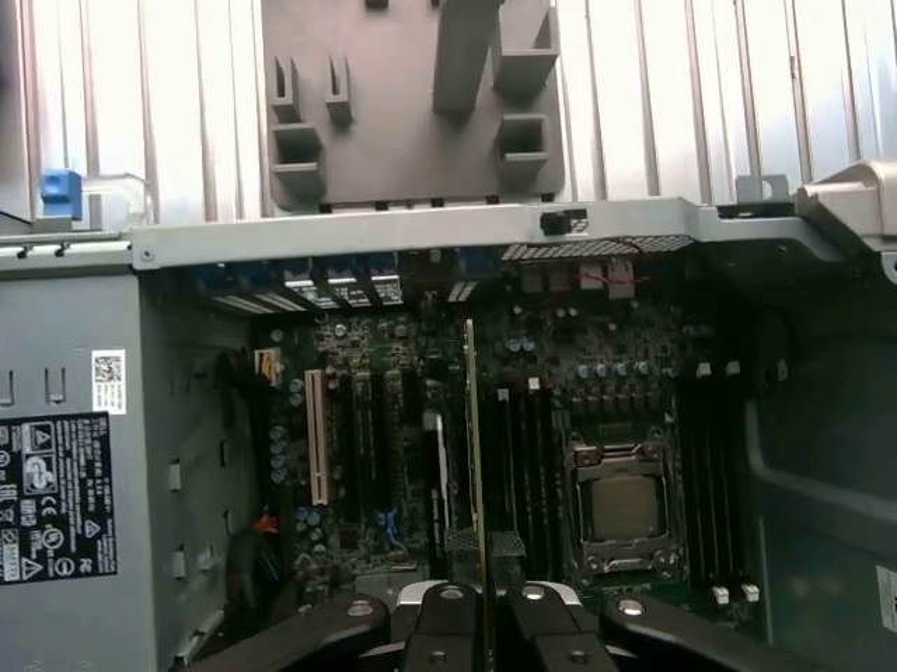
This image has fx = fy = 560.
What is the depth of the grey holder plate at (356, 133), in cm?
39.0
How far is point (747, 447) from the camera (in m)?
0.378
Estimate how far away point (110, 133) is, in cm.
38.4
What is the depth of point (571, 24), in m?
0.407
